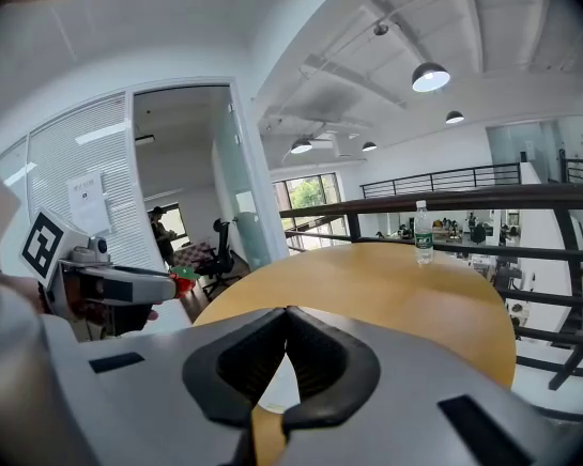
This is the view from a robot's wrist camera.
The scene depth at the point at (364, 259) is 27.6 inches.
From where the picture was taken, the point at (331, 263) is about 29.8 inches away.
By my estimate, the point at (203, 331) is 2.7 inches from the camera.
Measured from the camera, the closer of the point at (301, 158) and the point at (205, 128) is the point at (205, 128).
